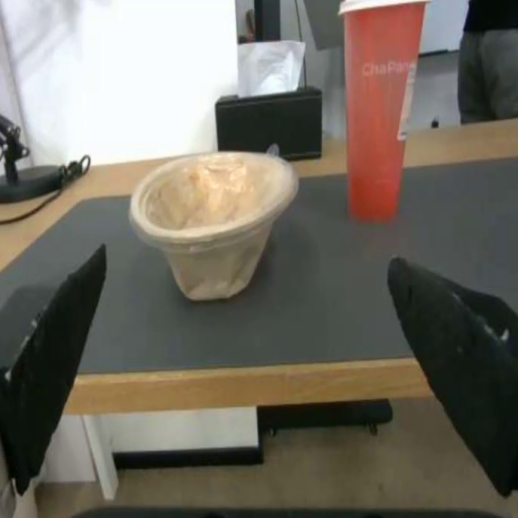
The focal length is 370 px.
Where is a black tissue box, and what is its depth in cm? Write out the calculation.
Position in the image: (252, 124)
Edge pixels: (216, 123), (321, 123)
Size in pixels = 321 - 216 = 105 px
Actual size: about 19.7 cm
Distance from the camera = focal length * actual size / size in pixels = 370 * 19.7 / 105 = 69.4 cm
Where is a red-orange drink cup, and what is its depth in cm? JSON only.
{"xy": [382, 33], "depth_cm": 36.1}
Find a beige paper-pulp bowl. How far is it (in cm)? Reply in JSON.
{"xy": [209, 209], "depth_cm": 42.1}
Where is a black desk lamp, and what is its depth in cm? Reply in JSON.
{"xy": [33, 182], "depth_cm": 69.9}
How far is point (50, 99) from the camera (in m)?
0.87
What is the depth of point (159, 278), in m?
0.38
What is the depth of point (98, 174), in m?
0.80
